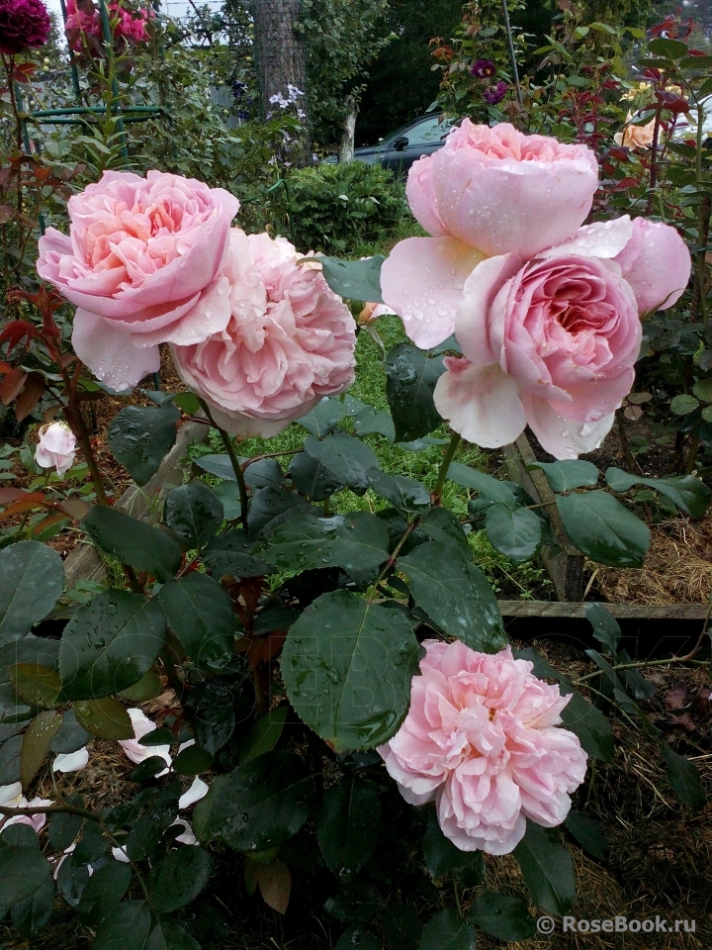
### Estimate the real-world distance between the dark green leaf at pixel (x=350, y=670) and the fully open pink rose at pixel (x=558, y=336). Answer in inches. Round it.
7in.

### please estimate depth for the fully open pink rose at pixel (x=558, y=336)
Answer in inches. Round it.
16in.

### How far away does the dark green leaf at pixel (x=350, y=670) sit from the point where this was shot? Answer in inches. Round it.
16in.

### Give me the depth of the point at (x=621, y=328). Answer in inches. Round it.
16in.

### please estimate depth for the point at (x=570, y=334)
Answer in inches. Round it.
16in.

